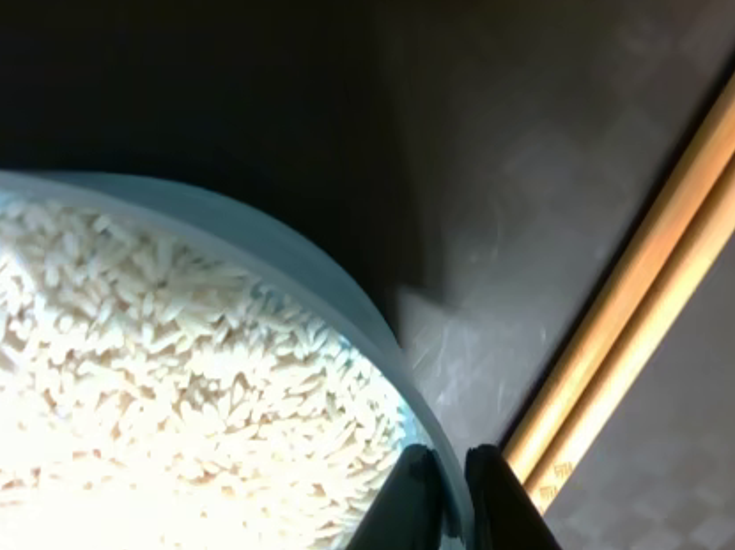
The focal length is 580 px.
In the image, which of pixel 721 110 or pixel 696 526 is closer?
pixel 721 110

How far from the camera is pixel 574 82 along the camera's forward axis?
0.319ft

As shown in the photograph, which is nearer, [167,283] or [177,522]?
[167,283]

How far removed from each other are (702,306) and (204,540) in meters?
0.119

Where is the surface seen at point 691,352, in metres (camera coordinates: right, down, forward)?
(0.074, 0.018, 0.123)

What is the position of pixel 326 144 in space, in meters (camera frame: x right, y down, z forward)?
(-0.007, -0.023, 0.101)

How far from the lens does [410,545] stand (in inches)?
2.46

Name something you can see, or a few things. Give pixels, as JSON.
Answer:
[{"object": "white bowl", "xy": [376, 328]}]

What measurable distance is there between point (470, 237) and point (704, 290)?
54mm

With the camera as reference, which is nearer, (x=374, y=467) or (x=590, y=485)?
(x=374, y=467)

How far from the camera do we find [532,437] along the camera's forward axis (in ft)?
0.427

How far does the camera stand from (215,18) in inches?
3.64

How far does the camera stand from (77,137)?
0.327 feet

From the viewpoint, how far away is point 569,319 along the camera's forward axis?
0.118m

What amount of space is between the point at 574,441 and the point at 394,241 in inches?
2.62

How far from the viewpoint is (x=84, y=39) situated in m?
0.093

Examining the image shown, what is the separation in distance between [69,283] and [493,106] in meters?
0.078

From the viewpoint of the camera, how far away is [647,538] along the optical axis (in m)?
0.149
